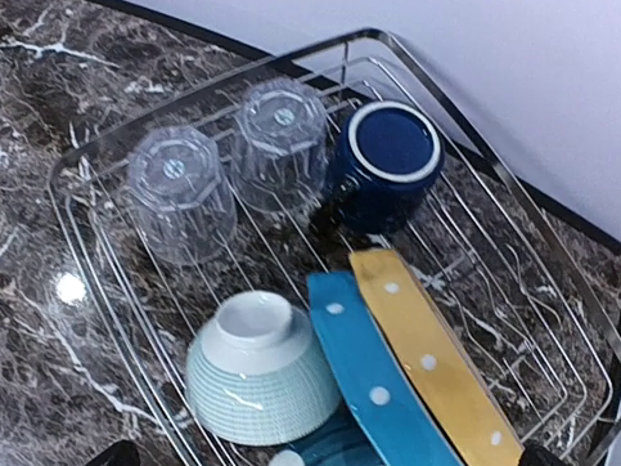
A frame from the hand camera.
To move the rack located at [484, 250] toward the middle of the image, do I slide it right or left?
left
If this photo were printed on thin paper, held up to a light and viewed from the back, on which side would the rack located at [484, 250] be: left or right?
left
